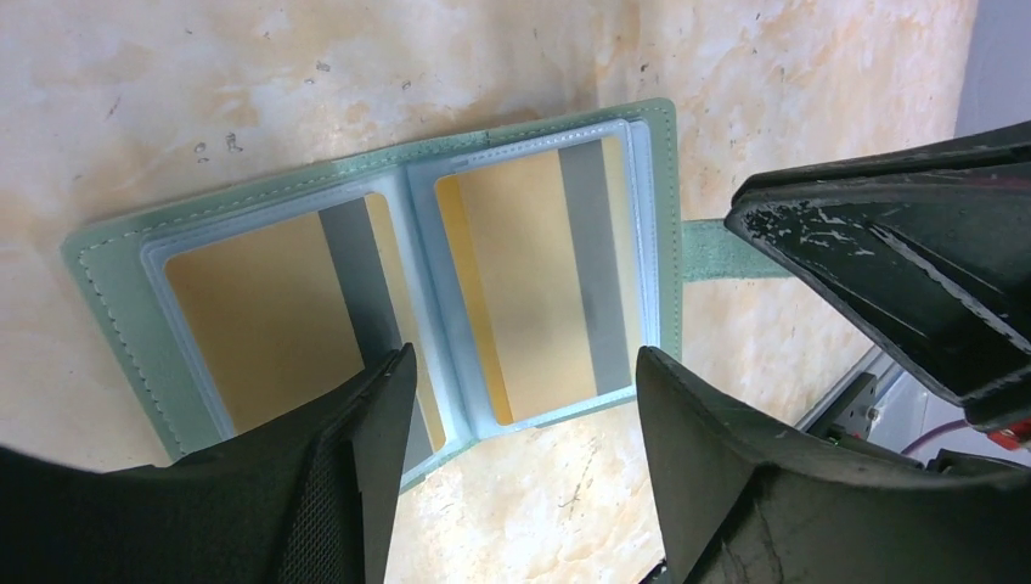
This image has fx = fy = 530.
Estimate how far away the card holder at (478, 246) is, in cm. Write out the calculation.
Actual size ≈ 15.2 cm
Edges: (134, 387), (678, 240)
Size in the image = √((678 − 134)² + (387 − 240)²) = 564 px
Depth = focal length × actual size / size in the image = 530 × 15.2 / 564 = 14.3 cm
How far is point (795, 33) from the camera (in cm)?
26.0
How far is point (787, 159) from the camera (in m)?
0.28
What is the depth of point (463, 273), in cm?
14.8
